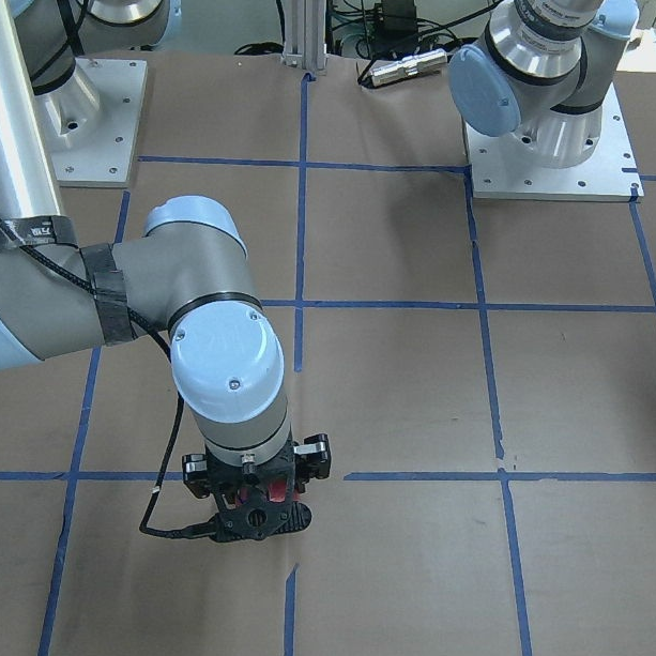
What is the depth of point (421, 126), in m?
1.144
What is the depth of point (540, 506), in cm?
84.9
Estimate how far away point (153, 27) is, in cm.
96.1
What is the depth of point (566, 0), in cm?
77.2
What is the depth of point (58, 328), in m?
0.554
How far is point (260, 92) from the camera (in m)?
1.161
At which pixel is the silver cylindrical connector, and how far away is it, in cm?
(420, 64), 117.5 cm
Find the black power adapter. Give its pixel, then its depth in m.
(394, 33), 2.256 m
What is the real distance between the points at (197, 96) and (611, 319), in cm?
70.3
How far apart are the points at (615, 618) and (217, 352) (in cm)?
54.4
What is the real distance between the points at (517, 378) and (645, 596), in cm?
28.9
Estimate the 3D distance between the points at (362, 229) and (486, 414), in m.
0.320
